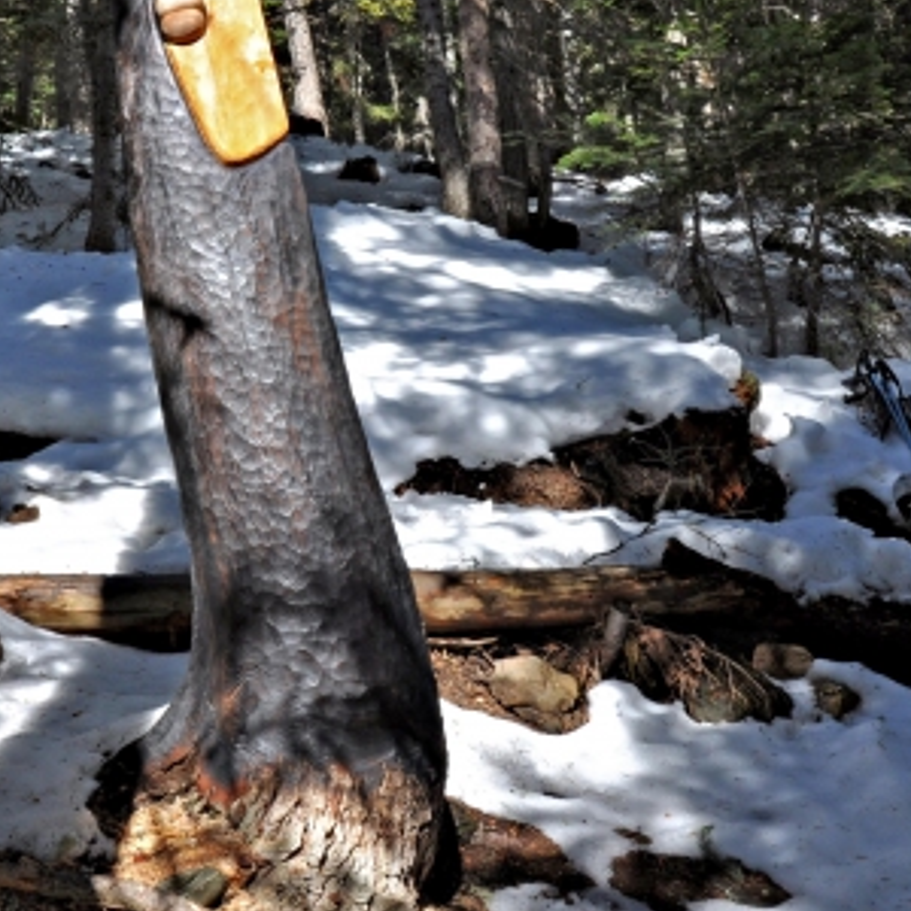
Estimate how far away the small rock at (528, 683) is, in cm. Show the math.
Edges: (487, 678), (580, 692)
Actual size: about 41.1 cm
Size in pixels = sqrt((580 - 487)^2 + (692 - 678)^2) = 94 px
Focal length: about 1220 px
Depth = focal length * actual size / size in pixels = 1220 * 41.1 / 94 = 533.4 cm
